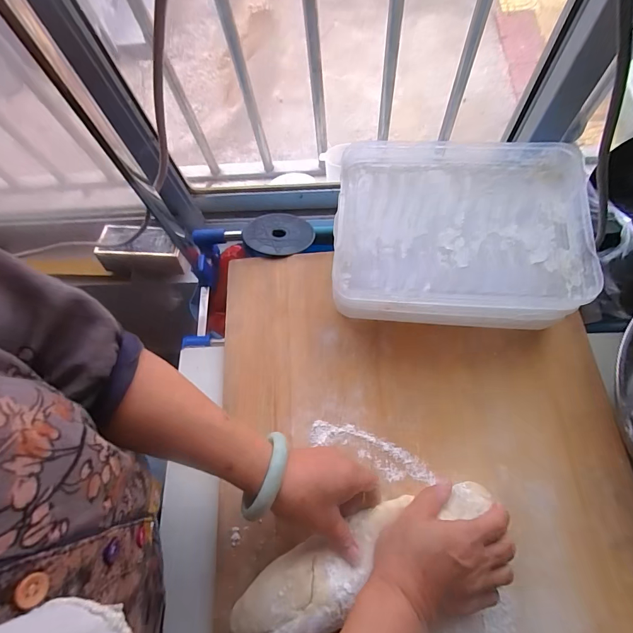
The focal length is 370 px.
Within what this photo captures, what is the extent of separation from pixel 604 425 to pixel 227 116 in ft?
7.409

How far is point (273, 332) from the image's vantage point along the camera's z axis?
1.579ft

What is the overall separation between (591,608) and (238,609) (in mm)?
337

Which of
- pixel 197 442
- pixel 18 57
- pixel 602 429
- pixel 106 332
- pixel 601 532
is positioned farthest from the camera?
pixel 18 57

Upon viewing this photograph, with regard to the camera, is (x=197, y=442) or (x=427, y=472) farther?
(x=427, y=472)

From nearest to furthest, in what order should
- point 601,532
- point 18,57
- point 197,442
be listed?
point 197,442 < point 601,532 < point 18,57

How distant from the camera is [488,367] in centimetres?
45.3

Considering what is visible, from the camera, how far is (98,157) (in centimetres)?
76.3

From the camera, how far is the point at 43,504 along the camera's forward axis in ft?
0.532

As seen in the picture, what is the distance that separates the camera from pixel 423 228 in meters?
0.441

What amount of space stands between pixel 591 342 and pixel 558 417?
0.112m

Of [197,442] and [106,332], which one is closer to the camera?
[106,332]

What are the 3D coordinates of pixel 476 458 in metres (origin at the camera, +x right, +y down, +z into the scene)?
(0.178, 0.158, 0.410)

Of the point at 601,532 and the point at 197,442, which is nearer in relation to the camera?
the point at 197,442

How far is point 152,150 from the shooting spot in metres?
0.531

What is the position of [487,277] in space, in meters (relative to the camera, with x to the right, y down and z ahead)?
(0.193, -0.045, 0.418)

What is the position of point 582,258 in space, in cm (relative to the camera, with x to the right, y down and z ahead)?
(28.4, -6.2, 39.4)

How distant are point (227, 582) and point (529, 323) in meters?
0.440

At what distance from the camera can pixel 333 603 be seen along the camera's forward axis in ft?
1.067

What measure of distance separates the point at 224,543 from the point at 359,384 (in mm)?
228

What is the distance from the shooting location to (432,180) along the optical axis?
0.458 m

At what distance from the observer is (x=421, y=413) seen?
43.7 cm

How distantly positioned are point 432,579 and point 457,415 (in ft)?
0.584
